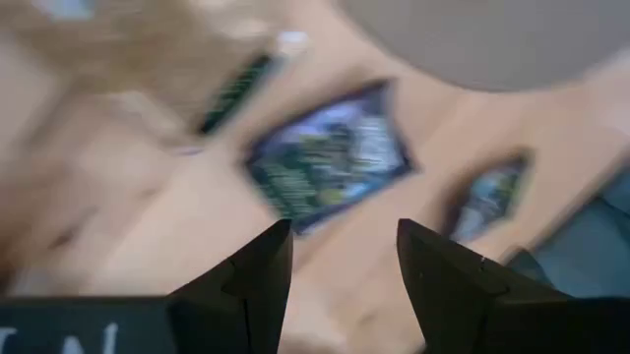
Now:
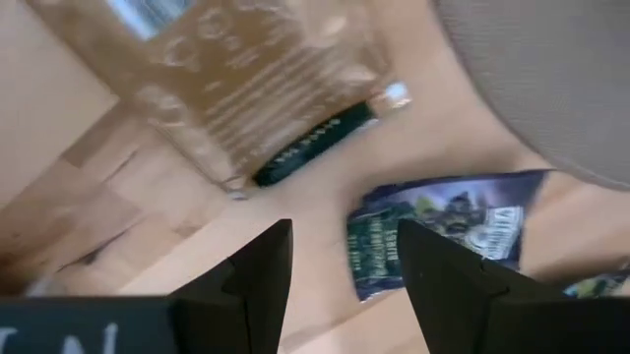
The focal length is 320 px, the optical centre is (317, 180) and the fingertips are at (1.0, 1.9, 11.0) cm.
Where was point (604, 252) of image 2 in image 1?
[504, 147]
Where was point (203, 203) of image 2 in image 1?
[157, 163]
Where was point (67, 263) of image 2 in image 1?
[48, 244]
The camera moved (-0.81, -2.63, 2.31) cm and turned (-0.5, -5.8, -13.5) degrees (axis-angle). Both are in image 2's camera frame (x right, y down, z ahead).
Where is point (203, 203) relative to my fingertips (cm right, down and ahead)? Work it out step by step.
In image 1: (157, 163)
Lens distortion: small
Corrected for the turn = (157, 163) rotated by (0.5, 5.8, 13.5) degrees = (203, 129)
Disparity in y = 129 - 203 = -74 px
Pixels from centre = 129 - 180 = -51 px
Depth = (focal length × move down - pixels from centre × move ahead) / disparity = (320 × (-2.63) - (-51) × 2.31) / (-74) = (-841.6 - (-117.81)) / (-74) = -723.79 / (-74) = 9.8 cm
Right of the camera = (x - centre x) × depth / focal length = (203 - 317) × 9.8 / 320 = -3.5 cm
Down from the camera = (y - centre y) × depth / focal length = (203 - 180) × 9.8 / 320 = 0.7 cm
Offset = (right, down, depth) - fingertips = (-3.5, 0.7, 9.8) - (1.0, 1.9, 11.0) = (-4.5, -1.2, -1.2) cm
Between the fingers? maybe
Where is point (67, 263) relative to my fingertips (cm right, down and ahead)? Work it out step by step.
In image 1: (48, 244)
Lens distortion: small
Corrected for the turn = (48, 244) rotated by (0.5, 5.8, 13.5) degrees = (93, 180)
Disparity in y = 180 - 263 = -83 px
Pixels from centre = 180 - 180 = 0 px
Depth = (focal length × move down - pixels from centre × move ahead) / disparity = (320 × (-2.63) - 0 × 2.31) / (-83) = (-841.6 - 0) / (-83) = -841.6 / (-83) = 10.1 cm
Right of the camera = (x - centre x) × depth / focal length = (67 - 317) × 10.1 / 320 = -7.9 cm
Down from the camera = (y - centre y) × depth / focal length = (263 - 180) × 10.1 / 320 = 2.6 cm
Offset = (right, down, depth) - fingertips = (-7.9, 2.6, 10.1) - (1.0, 1.9, 11.0) = (-8.9, 0.7, -0.9) cm
Between the fingers? no
